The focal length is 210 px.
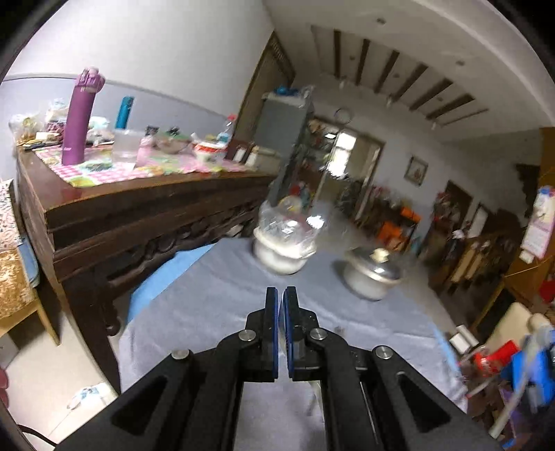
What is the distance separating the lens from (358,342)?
1.388 ft

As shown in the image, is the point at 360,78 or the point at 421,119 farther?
the point at 421,119

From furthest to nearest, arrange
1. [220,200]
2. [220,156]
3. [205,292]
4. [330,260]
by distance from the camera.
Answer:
[220,156] → [330,260] → [220,200] → [205,292]

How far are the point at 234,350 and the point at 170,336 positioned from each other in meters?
0.30

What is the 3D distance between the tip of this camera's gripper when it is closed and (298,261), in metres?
0.45

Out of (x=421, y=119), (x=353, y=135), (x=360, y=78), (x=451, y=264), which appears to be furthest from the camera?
(x=353, y=135)

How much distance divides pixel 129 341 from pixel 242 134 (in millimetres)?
2850

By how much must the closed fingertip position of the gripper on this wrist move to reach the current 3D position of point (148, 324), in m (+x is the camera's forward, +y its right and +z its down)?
(0.162, -0.216, 0.112)

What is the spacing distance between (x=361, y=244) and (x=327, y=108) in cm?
312.0

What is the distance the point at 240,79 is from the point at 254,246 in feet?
7.41

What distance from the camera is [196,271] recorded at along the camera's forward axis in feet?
1.55

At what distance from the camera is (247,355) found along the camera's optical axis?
0.242 ft

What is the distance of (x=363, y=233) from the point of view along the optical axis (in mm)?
4183

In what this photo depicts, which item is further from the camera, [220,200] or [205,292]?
[220,200]

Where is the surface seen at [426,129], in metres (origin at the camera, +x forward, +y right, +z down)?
(3.408, 3.326, -2.412)

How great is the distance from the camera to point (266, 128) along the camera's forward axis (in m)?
2.81

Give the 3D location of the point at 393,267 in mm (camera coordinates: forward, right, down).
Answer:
(609, 376, 96)

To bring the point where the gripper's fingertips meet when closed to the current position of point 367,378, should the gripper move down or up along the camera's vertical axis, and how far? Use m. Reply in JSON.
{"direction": "down", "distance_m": 0.021}

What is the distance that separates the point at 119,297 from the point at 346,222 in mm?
4659

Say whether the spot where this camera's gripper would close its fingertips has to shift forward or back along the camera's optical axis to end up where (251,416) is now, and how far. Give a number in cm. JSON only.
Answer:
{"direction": "forward", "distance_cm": 8.7}

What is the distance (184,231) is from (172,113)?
139.4 cm

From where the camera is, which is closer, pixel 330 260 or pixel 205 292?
pixel 205 292

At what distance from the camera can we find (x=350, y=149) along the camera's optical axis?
446.8 centimetres

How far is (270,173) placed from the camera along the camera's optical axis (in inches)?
39.70

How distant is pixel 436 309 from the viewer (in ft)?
6.74

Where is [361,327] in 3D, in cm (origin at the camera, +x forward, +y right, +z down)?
(47.8, 21.4, 22.8)

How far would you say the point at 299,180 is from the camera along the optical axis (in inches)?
187.66
